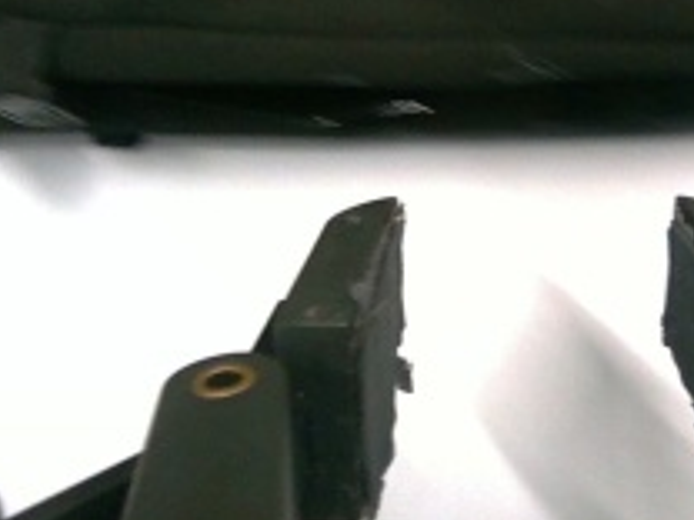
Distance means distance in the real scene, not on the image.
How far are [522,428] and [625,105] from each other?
0.236 ft

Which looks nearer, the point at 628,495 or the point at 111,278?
the point at 628,495

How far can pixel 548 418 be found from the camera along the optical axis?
0.12 metres

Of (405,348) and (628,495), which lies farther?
(405,348)

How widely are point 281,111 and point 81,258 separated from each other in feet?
0.16

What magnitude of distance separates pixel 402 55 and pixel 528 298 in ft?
0.17

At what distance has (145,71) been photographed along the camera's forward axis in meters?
0.15

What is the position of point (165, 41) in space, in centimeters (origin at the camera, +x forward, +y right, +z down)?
(14.7, -3.5, -4.3)

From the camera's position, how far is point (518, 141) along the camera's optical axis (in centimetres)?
14.6

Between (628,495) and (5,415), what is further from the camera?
(5,415)

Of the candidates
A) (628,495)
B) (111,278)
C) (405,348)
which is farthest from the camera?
(111,278)

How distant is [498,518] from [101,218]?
3.97 inches

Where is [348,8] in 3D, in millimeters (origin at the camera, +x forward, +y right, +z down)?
(140, 1, -49)

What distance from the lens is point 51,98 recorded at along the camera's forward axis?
15.3cm

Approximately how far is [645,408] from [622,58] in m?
0.07

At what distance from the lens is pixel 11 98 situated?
155 millimetres

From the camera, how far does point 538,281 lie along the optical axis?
0.13 metres

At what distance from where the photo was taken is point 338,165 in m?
0.15

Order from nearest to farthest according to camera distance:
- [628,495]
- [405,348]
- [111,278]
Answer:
[628,495]
[405,348]
[111,278]

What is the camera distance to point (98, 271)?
15.5 centimetres

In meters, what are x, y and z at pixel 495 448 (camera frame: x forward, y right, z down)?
(0.118, 0.025, 0.031)

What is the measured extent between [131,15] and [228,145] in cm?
3.2

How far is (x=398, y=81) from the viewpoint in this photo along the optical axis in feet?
0.46
